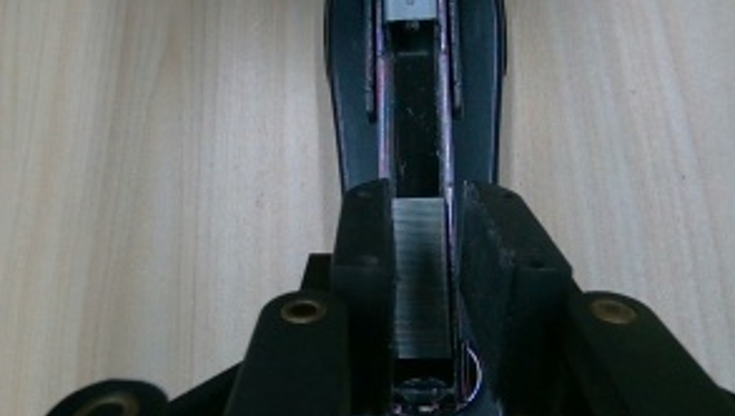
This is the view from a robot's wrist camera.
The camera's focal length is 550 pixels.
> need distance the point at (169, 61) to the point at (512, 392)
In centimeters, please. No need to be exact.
About 15 centimeters.
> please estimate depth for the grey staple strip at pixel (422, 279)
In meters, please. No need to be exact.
About 0.11 meters.
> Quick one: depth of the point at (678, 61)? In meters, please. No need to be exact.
About 0.16 meters.
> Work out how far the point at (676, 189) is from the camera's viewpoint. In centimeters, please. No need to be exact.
About 15 centimeters.
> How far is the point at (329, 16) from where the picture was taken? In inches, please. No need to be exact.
About 6 inches.
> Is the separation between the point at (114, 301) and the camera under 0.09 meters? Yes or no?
No.
